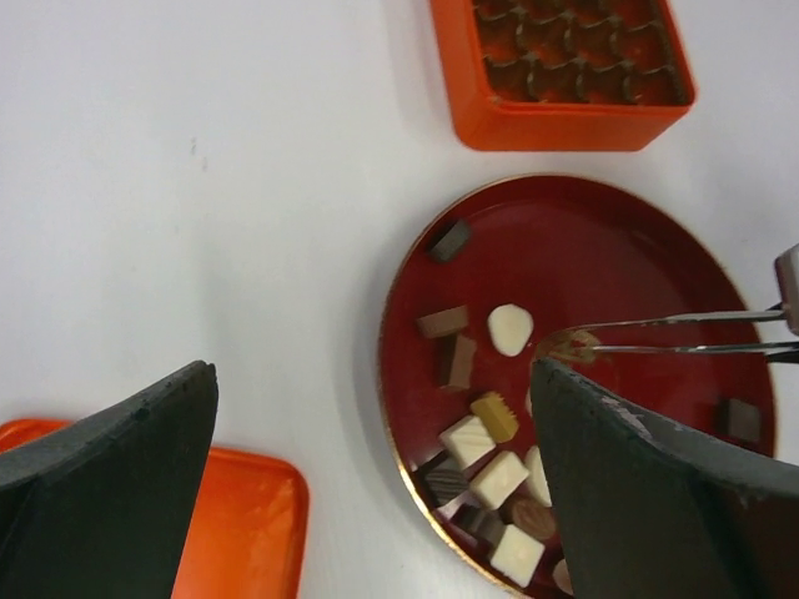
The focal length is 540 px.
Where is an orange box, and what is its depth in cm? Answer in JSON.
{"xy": [501, 124], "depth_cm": 39.7}
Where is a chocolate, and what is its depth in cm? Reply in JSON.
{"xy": [442, 323], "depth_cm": 35.6}
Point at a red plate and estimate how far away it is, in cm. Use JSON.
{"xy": [578, 255], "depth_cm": 41.8}
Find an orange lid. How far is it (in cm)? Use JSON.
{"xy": [244, 549], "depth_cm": 31.2}
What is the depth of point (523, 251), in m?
0.407
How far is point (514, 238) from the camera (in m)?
0.409
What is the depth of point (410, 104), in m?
0.425
